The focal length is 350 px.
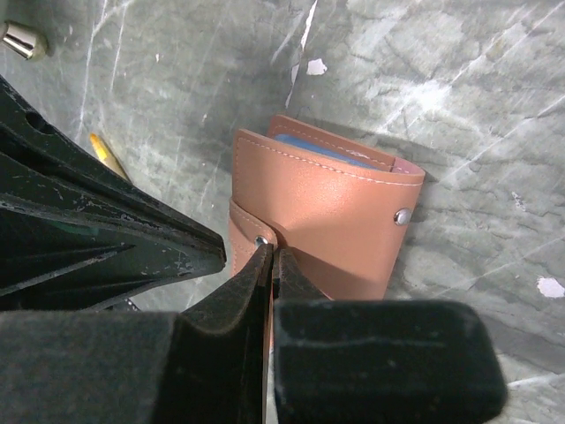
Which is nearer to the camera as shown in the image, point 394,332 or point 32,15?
point 394,332

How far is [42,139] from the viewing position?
112 millimetres

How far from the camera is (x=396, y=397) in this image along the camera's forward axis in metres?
0.029

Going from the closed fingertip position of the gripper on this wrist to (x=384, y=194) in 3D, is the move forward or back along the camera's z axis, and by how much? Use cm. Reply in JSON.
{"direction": "back", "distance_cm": 3.3}

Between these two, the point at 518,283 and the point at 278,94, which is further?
the point at 278,94

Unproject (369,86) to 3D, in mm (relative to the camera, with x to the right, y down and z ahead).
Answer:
(29, -45, 126)

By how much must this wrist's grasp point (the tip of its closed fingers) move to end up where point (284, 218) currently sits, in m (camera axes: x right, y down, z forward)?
(0.001, -0.013, -0.008)

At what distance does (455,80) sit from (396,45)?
2.3 cm

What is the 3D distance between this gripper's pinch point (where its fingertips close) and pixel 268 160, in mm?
38

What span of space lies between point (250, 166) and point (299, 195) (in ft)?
0.095

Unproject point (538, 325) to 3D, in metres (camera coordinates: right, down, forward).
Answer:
(0.084, 0.039, 0.115)

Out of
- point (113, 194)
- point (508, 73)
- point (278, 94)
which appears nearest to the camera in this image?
point (508, 73)

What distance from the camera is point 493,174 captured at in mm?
110

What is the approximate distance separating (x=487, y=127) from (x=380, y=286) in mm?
67

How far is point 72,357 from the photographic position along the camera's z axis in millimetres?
31

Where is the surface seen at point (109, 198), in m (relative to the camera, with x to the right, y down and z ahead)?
(-0.063, -0.004, 0.121)

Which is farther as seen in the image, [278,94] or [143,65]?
[143,65]

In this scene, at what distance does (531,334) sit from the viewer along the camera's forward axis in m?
0.118

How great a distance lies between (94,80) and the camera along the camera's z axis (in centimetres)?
24.2

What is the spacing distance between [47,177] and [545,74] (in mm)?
148

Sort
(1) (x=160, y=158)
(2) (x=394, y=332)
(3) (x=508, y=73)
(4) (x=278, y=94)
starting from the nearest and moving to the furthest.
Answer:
(2) (x=394, y=332) → (3) (x=508, y=73) → (4) (x=278, y=94) → (1) (x=160, y=158)

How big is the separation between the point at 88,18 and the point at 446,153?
0.775ft

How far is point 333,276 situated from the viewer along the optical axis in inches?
5.43

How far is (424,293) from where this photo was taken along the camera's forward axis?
138mm

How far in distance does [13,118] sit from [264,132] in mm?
93

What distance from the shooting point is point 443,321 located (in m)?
0.033

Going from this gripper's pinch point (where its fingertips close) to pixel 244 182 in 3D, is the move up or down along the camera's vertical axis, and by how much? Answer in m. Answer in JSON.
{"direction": "up", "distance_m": 0.029}
